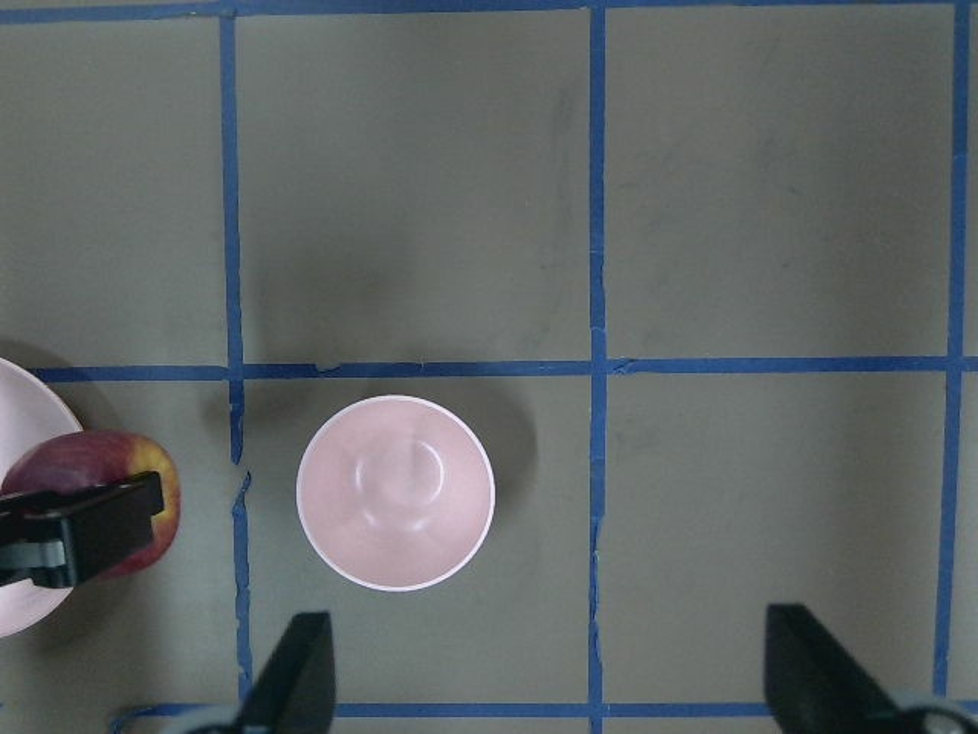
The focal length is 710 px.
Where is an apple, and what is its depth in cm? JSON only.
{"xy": [72, 462], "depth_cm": 33.9}
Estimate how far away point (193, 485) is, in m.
0.481
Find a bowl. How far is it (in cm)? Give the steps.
Position in the image: (395, 485)
Endpoints: (297, 493), (494, 493)
Size in the image = 494 - 297 = 197 px
Physical size: about 11.9 cm
Distance = focal length * physical size / size in the image = 710 * 11.9 / 197 = 42.9 cm
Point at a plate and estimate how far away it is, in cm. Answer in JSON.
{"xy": [35, 416], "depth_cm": 47.1}
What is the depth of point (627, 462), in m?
0.475
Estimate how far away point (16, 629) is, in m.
0.458
